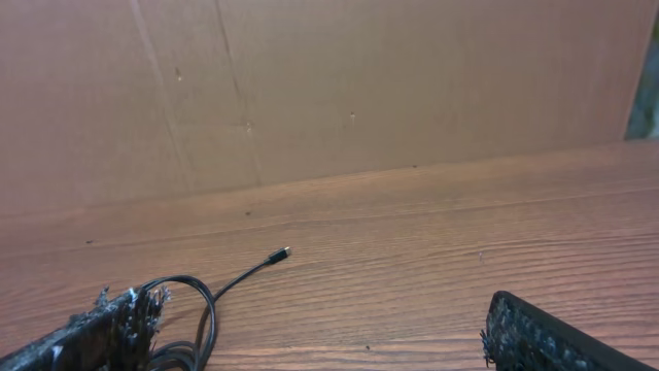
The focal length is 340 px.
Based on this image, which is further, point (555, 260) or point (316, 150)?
point (316, 150)

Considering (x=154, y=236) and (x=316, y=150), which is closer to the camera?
(x=154, y=236)

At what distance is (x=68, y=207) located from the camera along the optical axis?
704 millimetres

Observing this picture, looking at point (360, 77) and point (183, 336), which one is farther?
point (360, 77)

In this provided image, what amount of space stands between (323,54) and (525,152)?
393mm

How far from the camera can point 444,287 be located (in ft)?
1.11

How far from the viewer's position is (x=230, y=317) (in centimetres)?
34.9

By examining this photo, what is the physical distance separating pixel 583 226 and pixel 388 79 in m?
0.34

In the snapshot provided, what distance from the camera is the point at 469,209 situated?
0.46m

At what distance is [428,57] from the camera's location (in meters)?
0.54

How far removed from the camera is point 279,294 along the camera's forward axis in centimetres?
36.9

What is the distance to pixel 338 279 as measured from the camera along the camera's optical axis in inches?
14.73

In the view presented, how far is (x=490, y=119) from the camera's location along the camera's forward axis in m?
0.57

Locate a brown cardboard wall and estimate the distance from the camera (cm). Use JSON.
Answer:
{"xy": [359, 83], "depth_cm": 56.4}

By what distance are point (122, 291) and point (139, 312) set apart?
411mm

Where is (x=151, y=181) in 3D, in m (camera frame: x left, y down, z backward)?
(0.350, -0.004, -0.666)

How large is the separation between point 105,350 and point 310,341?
26.2cm

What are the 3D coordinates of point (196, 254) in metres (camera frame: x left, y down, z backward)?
(0.184, 0.099, -0.469)
